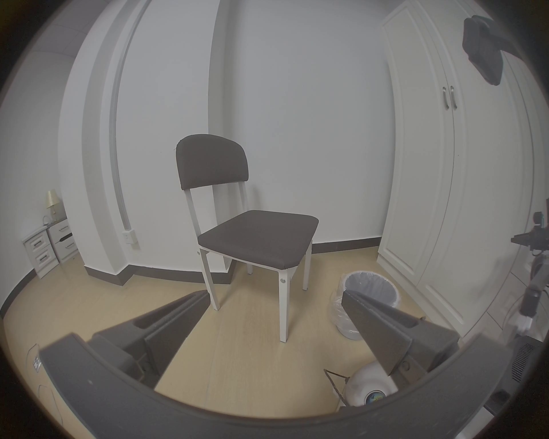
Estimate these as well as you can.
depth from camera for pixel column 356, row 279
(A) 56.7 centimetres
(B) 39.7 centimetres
(A) 56.7 centimetres
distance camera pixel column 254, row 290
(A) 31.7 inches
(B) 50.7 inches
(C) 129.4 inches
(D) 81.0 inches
(A) 31.7 inches
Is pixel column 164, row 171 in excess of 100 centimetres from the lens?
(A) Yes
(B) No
(B) No
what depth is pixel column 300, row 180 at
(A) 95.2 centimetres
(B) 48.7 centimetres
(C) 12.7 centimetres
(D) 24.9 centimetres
(A) 95.2 centimetres
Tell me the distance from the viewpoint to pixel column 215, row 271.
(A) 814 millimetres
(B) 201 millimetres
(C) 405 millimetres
(A) 814 millimetres
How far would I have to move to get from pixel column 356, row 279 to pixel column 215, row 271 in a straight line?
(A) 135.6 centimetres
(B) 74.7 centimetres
(B) 74.7 centimetres
